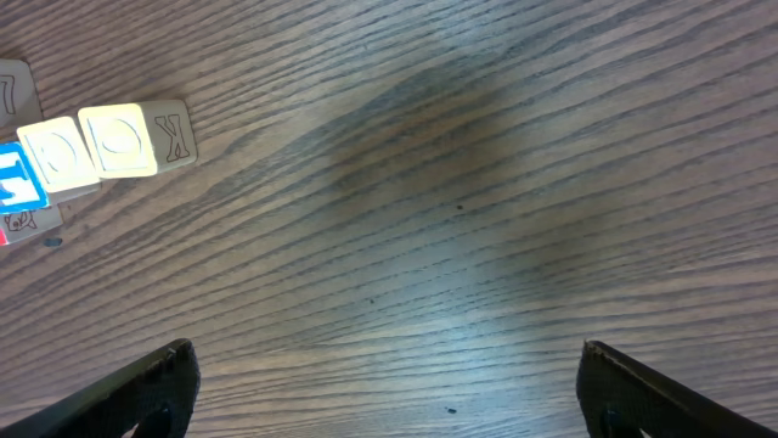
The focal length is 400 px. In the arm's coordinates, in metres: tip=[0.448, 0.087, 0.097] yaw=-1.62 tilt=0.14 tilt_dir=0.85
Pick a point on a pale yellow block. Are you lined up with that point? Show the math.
Pale yellow block: pixel (20, 105)
Where the gripper would land: (409, 220)
Offset right in the picture ~ -0.188 m
Offset up in the picture ~ 0.052 m
Picture right, in the arm's axes = (cos(yaw), sin(yaw)) = (cos(-1.62), sin(-1.62)) = (-0.049, -0.999)
Picture up, in the arm's axes = (-sin(yaw), cos(yaw)) = (0.999, -0.049)
Move = offset right * picture right + offset up * picture up = -0.188 * (-0.049, -0.999) + 0.052 * (0.999, -0.049) = (0.061, 0.185) m
Goal = tip + move = (0.448, 0.087) + (0.061, 0.185) = (0.509, 0.272) m
Length of the move = sqrt(0.061**2 + 0.185**2) = 0.195 m
Lined up (within 0.02 m)? 0.195 >= 0.02, so no
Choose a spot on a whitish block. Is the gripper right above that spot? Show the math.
Whitish block: pixel (139, 135)
Where the gripper would land: (409, 220)
Offset right in the picture ~ -0.111 m
Offset up in the picture ~ 0.043 m
Picture right, in the arm's axes = (cos(yaw), sin(yaw)) = (cos(-1.62), sin(-1.62)) = (-0.049, -0.999)
Picture up, in the arm's axes = (-sin(yaw), cos(yaw)) = (0.999, -0.049)
Move = offset right * picture right + offset up * picture up = -0.111 * (-0.049, -0.999) + 0.043 * (0.999, -0.049) = (0.048, 0.109) m
Goal = tip + move = (0.448, 0.087) + (0.048, 0.109) = (0.496, 0.196) m
Length of the move = sqrt(0.048**2 + 0.109**2) = 0.119 m
Lined up (within 0.02 m)? 0.119 >= 0.02, so no
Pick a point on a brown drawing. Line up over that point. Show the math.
Brown drawing: pixel (168, 122)
Where the gripper would land: (409, 220)
Offset right in the picture ~ -0.107 m
Offset up in the picture ~ 0.046 m
Picture right, in the arm's axes = (cos(yaw), sin(yaw)) = (cos(-1.62), sin(-1.62)) = (-0.049, -0.999)
Picture up, in the arm's axes = (-sin(yaw), cos(yaw)) = (0.999, -0.049)
Move = offset right * picture right + offset up * picture up = -0.107 * (-0.049, -0.999) + 0.046 * (0.999, -0.049) = (0.051, 0.105) m
Goal = tip + move = (0.448, 0.087) + (0.051, 0.105) = (0.499, 0.192) m
Length of the move = sqrt(0.051**2 + 0.105**2) = 0.117 m
Lined up to begin with (within 0.02 m)? 0.117 >= 0.02, so no
